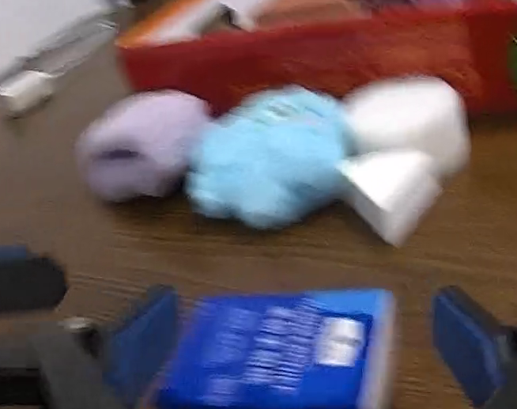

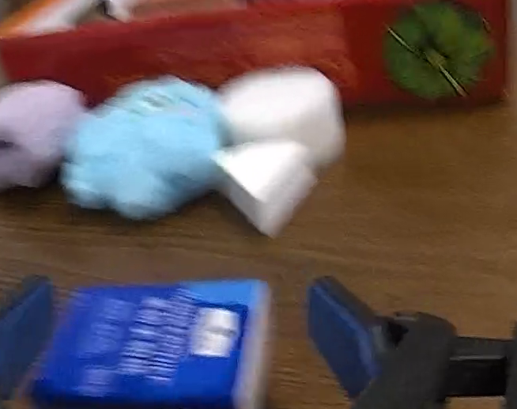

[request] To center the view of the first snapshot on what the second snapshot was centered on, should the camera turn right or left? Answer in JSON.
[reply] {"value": "right"}
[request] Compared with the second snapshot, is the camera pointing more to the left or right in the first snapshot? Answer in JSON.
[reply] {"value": "left"}
